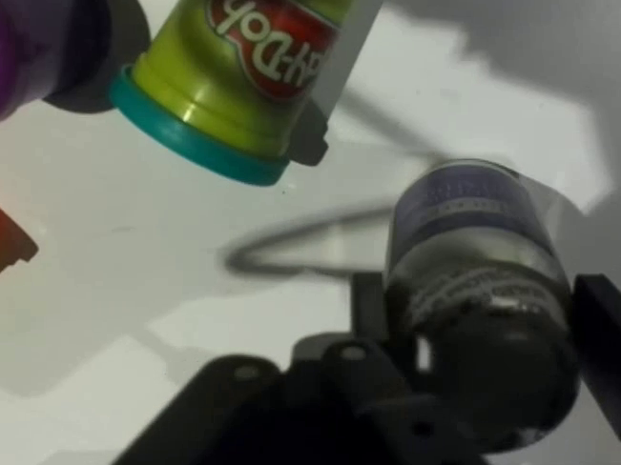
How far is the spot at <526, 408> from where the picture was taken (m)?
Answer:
around 0.144 m
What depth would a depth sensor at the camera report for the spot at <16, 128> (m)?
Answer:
around 0.237 m
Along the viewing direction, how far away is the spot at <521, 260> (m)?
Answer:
around 0.155 m
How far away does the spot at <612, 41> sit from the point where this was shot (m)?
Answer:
around 0.196 m
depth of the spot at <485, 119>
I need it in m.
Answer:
around 0.211 m
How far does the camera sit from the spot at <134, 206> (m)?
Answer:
around 0.243 m
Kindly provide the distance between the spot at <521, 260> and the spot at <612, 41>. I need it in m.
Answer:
around 0.084 m
